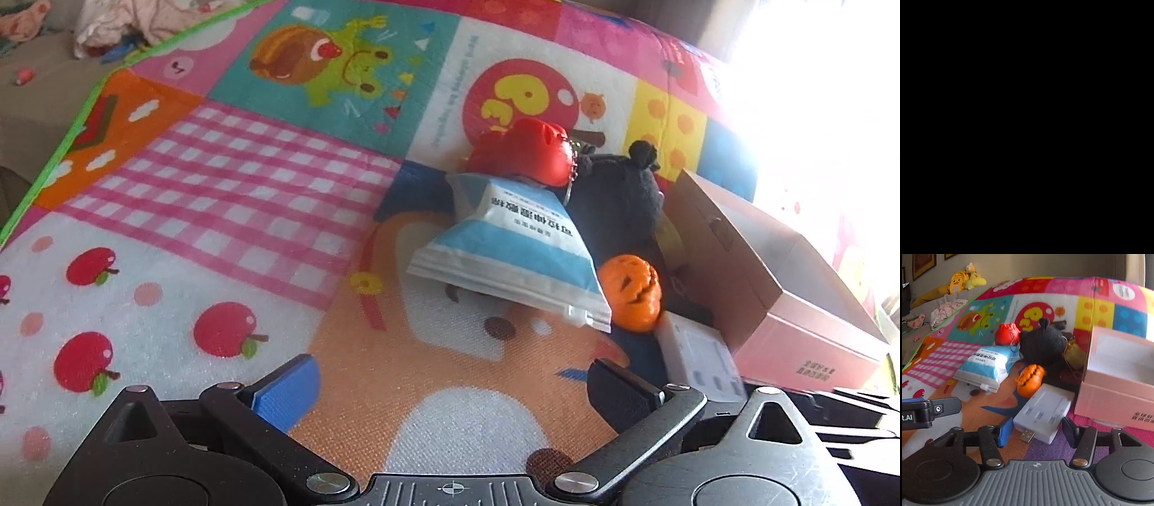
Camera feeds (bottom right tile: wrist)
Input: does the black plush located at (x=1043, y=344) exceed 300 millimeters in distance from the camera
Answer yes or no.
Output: no
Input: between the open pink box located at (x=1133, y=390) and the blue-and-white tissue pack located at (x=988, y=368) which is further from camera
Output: blue-and-white tissue pack
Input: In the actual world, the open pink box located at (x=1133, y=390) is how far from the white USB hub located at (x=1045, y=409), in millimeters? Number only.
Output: 99
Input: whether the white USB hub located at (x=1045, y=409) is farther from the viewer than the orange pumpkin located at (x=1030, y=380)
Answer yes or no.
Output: no
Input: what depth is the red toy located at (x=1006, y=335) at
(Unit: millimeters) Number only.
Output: 255
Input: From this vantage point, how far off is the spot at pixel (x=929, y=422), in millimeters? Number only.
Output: 107
